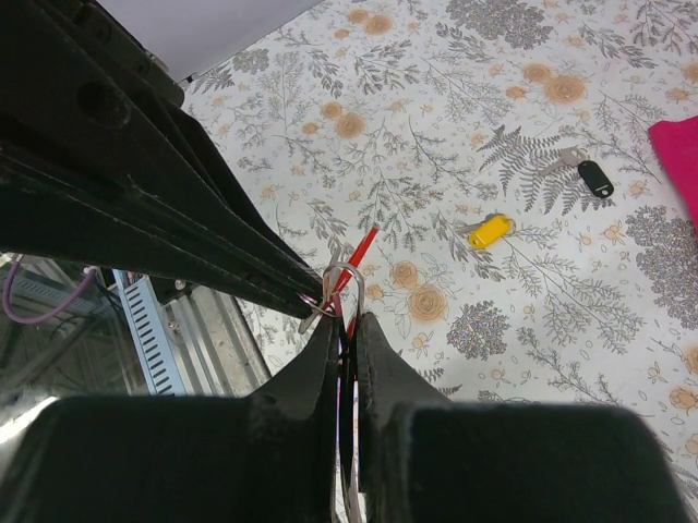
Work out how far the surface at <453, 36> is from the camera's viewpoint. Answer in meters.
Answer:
0.578
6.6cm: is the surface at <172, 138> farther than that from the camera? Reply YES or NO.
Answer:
YES
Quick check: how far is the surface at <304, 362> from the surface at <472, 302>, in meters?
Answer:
0.367
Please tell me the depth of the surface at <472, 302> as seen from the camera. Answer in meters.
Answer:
0.438
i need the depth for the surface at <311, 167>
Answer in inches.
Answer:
21.6
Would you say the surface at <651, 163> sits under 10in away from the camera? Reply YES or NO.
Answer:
NO
